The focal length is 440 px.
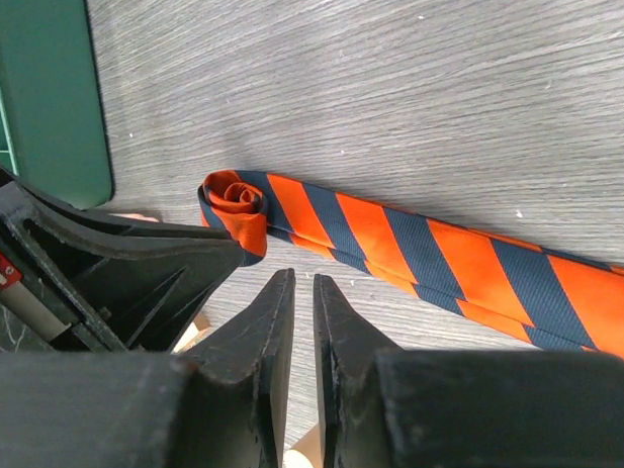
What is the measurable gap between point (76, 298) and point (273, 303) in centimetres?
8.8

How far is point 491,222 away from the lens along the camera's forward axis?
20.7 centimetres

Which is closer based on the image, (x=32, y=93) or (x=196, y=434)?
(x=196, y=434)

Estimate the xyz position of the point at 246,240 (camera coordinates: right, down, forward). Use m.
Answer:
(-0.038, 0.004, 0.256)

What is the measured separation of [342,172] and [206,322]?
0.632 ft

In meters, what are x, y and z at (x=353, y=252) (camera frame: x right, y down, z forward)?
(0.023, 0.010, 0.247)

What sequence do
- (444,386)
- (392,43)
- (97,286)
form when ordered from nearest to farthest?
1. (444,386)
2. (97,286)
3. (392,43)

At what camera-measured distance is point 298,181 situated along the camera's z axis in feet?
0.86

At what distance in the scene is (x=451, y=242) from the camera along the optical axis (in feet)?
0.69

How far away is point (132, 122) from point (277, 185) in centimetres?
17.5

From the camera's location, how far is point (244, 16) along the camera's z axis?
0.27 m

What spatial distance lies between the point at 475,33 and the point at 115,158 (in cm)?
32.8

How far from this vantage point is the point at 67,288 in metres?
0.15

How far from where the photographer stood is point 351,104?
23.8 cm

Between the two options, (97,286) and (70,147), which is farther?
(70,147)

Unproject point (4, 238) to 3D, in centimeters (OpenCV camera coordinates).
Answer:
(-9.9, 0.1, 13.9)

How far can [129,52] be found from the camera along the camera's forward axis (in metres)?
0.35

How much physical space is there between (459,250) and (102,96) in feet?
1.12

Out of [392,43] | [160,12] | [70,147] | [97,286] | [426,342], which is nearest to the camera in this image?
[97,286]

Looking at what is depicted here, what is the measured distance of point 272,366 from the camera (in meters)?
0.08

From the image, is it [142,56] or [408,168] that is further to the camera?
[142,56]

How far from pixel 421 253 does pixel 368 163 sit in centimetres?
5.8

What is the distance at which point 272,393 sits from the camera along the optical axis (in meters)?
0.08
